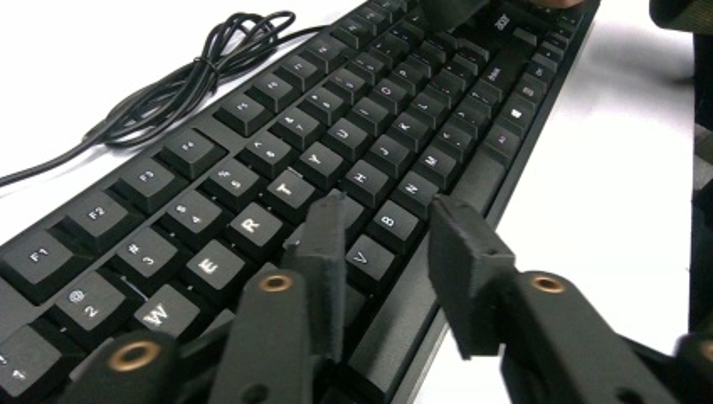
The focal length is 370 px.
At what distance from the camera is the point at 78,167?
149 millimetres

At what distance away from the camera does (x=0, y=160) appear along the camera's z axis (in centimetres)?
14.5

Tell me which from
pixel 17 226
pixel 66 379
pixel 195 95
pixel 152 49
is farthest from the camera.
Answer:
pixel 152 49

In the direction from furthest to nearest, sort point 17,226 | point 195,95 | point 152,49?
point 152,49
point 195,95
point 17,226

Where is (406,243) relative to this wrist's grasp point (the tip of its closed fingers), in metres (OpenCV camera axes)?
(0.009, 0.008, 0.022)

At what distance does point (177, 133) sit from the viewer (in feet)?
0.474

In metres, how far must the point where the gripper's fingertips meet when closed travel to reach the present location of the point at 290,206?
0.039

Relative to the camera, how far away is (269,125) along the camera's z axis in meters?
0.156

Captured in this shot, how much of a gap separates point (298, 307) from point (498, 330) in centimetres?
4.3

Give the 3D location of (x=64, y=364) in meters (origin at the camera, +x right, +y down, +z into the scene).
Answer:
(-0.077, 0.043, 0.096)

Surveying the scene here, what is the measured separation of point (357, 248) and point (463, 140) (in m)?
0.078

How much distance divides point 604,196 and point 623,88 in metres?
0.109

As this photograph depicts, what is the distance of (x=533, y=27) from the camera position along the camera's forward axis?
0.248 meters

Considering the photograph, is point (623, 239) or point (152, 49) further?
point (152, 49)

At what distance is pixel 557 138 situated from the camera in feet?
0.680

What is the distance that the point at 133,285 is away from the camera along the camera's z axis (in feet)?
0.368

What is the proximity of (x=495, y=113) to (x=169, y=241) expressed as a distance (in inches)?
6.48

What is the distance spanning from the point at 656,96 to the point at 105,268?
0.327 metres

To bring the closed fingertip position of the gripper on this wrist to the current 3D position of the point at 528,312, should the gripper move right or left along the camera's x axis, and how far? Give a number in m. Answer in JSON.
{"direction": "right", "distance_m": 0.020}

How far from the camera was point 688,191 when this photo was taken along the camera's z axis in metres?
0.201

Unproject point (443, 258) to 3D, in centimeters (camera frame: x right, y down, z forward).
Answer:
(2.1, 1.4, 8.9)

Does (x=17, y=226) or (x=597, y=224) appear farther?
(x=597, y=224)

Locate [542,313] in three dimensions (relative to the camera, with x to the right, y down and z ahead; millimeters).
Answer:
(31, 19, 61)

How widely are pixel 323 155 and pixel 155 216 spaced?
0.065 metres

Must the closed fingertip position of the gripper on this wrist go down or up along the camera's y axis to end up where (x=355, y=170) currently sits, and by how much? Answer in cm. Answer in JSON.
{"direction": "up", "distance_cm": 2.0}

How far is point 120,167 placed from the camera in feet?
0.434

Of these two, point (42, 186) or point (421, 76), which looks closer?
point (42, 186)
